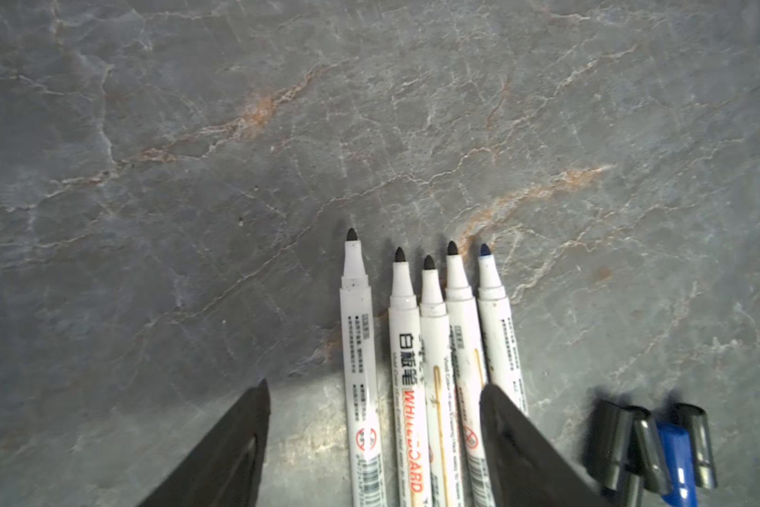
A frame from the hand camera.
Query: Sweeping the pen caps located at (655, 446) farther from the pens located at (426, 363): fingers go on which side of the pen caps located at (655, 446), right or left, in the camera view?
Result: Left
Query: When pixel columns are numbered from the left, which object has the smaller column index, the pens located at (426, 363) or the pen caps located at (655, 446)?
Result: The pens
